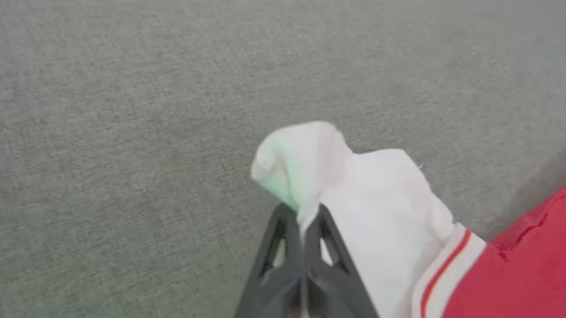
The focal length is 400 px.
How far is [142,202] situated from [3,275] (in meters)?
0.051

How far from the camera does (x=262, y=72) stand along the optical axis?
21.0cm

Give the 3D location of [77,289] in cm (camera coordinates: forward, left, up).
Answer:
(14.5, 7.2, -4.6)

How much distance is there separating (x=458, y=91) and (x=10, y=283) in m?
0.252

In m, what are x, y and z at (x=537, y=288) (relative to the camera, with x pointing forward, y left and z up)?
(0.208, -0.136, -0.069)

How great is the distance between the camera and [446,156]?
232 millimetres

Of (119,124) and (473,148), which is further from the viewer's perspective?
(473,148)

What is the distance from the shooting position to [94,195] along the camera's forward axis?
160 millimetres

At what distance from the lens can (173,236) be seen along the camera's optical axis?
0.163m

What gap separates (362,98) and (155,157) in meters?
0.118

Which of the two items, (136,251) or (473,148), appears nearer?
(136,251)

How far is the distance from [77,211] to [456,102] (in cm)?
22.0

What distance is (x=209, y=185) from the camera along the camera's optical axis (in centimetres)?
17.7

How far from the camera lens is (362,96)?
228 mm

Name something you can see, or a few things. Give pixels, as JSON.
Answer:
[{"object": "white sleeve panel", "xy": [371, 198]}]

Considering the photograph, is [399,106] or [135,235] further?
[399,106]

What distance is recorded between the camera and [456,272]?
18.6 centimetres

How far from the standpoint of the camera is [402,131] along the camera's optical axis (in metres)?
0.228
